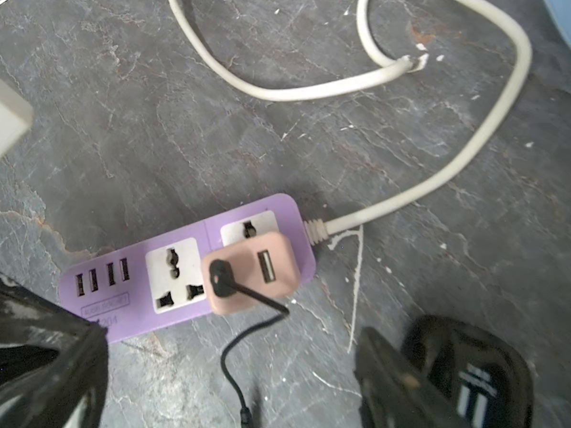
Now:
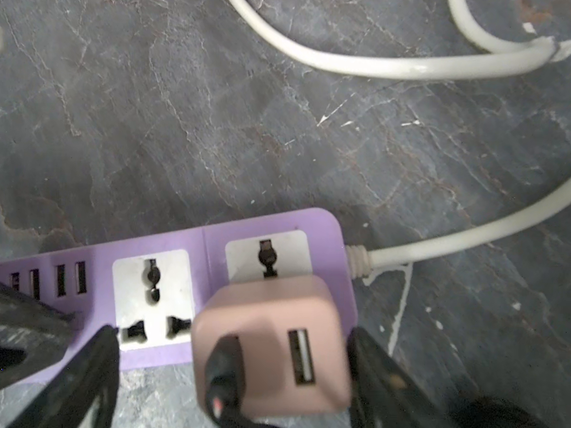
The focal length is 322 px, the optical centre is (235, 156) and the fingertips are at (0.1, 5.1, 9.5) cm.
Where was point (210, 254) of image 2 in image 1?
[210, 237]
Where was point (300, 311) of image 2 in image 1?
[263, 241]
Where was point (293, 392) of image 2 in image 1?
[264, 286]
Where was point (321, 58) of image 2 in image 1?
[276, 93]
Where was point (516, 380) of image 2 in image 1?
[451, 301]
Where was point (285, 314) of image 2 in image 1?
[253, 244]
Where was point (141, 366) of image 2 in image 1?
[174, 323]
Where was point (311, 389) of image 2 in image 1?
[274, 282]
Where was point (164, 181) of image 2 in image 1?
[176, 199]
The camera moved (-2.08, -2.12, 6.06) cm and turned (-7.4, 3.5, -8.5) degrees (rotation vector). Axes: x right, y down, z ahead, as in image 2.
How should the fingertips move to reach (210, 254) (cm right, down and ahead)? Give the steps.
Same point in image 1: (210, 237)
Lens distortion: small
Without the rotation = (210, 237) rotated by (7.4, -3.5, 8.5) degrees = (182, 189)
Parallax in y = 189 - 254 = -65 px
Pixels from centre = 189 - 156 = 33 px
Depth = (focal length * move down - pixels from centre * move ahead) / parallax = (322 * (-2.12) - 33 * 6.06) / (-65) = (-682.64 - 199.98) / (-65) = -882.62 / (-65) = 13.6 cm
Right of the camera: about -1.1 cm
Down from the camera: about 3.8 cm
Offset = (right, down, depth) - fingertips = (-1.1, 3.8, 13.6) - (0.1, 5.1, 9.5) = (-1.2, -1.3, 4.1) cm
Is that point where the fingertips would close? no
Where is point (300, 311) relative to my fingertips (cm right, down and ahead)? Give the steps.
Same point in image 1: (263, 241)
Lens distortion: small
Without the rotation = (263, 241) rotated by (7.4, -3.5, 8.5) degrees = (233, 199)
Parallax in y = 199 - 311 = -112 px
Pixels from centre = 199 - 156 = 43 px
Depth = (focal length * move down - pixels from centre * move ahead) / parallax = (322 * (-2.12) - 43 * 6.06) / (-112) = (-682.64 - 260.58) / (-112) = -943.22 / (-112) = 8.4 cm
Right of the camera: about 1.7 cm
Down from the camera: about 3.8 cm
Offset = (right, down, depth) - fingertips = (1.7, 3.8, 8.4) - (0.1, 5.1, 9.5) = (1.6, -1.3, -1.1) cm
Is that point where the fingertips would close? maybe
